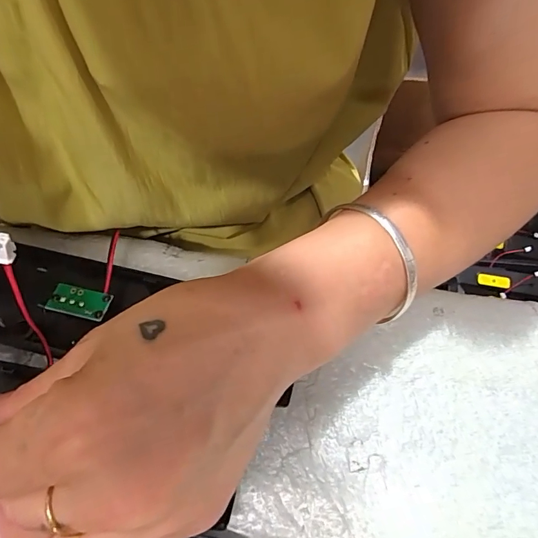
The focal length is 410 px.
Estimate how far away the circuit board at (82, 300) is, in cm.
20.3
